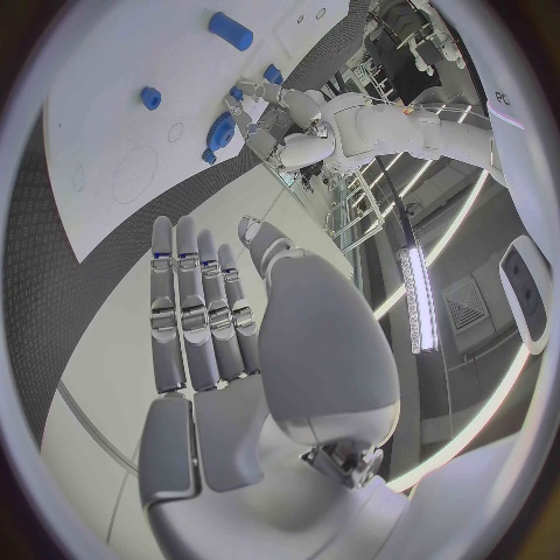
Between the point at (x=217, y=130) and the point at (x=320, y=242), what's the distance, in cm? ~113.1 cm
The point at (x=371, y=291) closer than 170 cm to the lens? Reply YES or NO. NO
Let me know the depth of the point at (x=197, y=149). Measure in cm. ~20.3 cm
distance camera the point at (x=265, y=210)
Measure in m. ~0.992 m
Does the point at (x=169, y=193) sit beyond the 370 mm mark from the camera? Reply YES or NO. NO
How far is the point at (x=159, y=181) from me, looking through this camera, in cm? ~17.1 cm
